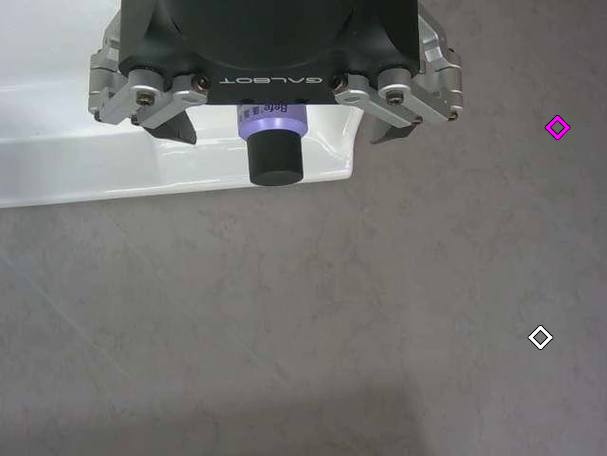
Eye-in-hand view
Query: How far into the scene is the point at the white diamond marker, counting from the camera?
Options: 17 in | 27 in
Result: 17 in
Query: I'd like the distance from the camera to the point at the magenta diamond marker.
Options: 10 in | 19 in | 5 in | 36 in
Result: 19 in
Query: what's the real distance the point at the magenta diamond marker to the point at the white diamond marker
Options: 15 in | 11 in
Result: 11 in
